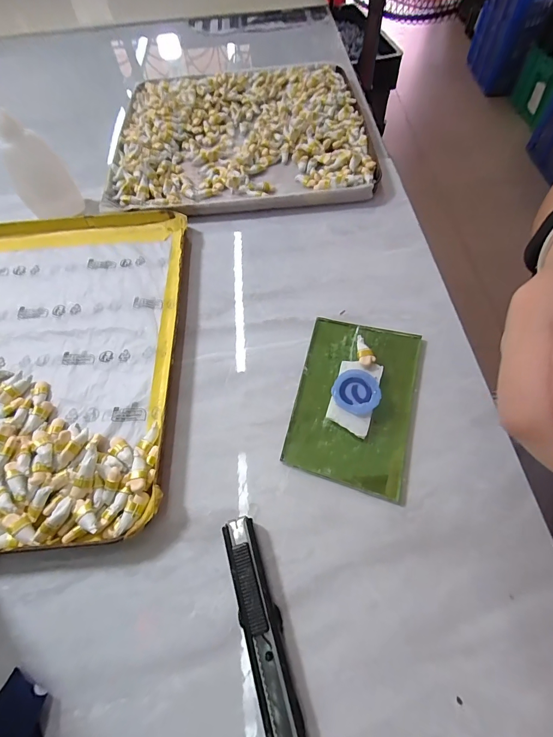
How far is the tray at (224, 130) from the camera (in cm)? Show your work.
Opposite edges: (107, 160), (371, 139)
Physical size: about 26.0 cm
Size in the image = sqrt((371 - 107)^2 + (160 - 139)^2) = 265 px
Focal length: about 350 px
Distance from the camera = focal length * physical size / size in the image = 350 * 26.0 / 265 = 34.3 cm
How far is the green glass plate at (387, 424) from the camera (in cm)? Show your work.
Opposite edges: (373, 327), (344, 486)
Physical size: about 9.5 cm
Size in the image = sqrt((373 - 344)^2 + (486 - 327)^2) = 162 px
Distance from the camera = focal length * physical size / size in the image = 350 * 9.5 / 162 = 20.5 cm
